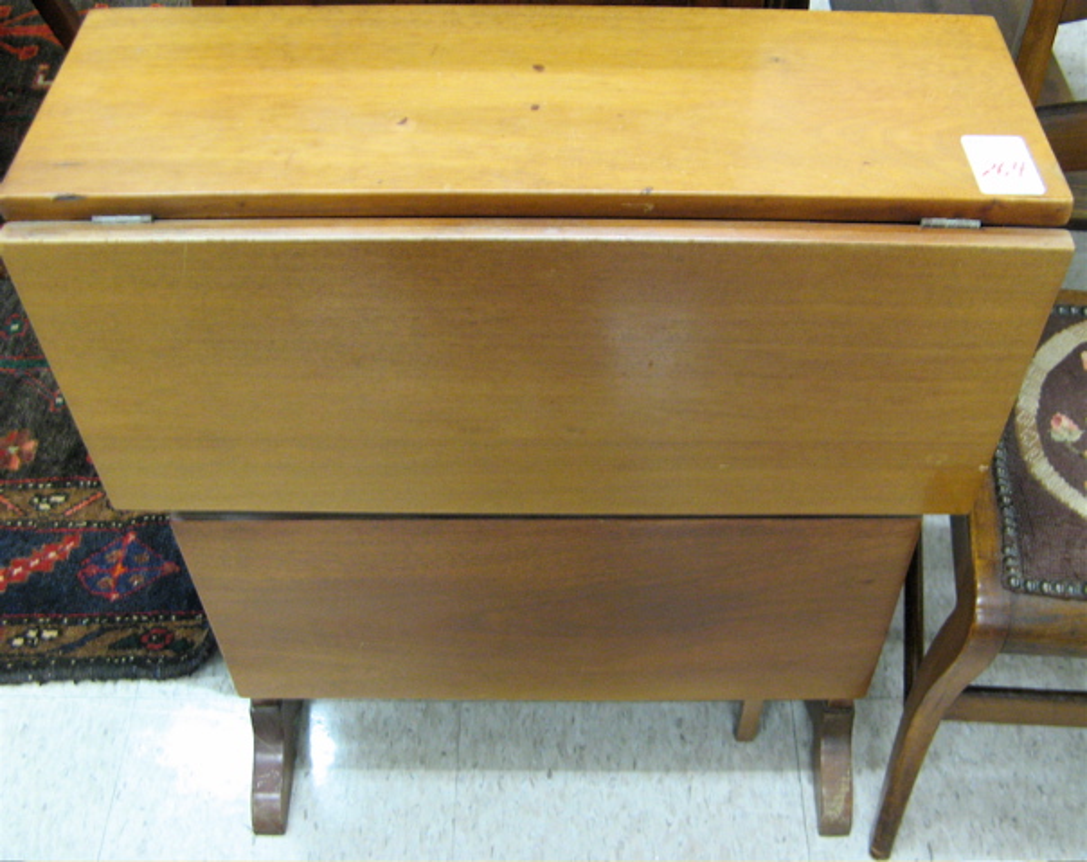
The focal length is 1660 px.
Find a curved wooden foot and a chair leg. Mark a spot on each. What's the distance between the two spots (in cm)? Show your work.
Curved wooden foot: at (272, 762), depth ≈ 139.9 cm
Chair leg: at (913, 619), depth ≈ 136.2 cm
Offset in the image plane ≈ 54.6 cm
Depth offset = 139.9 − 136.2 = 3.7 cm
Total distance = √(offset in the image plane² + depth offset²) = √(54.6² + 3.7²) = 54.7 cm
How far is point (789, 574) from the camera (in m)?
1.226
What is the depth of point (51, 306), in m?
1.047
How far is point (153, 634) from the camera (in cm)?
150.8
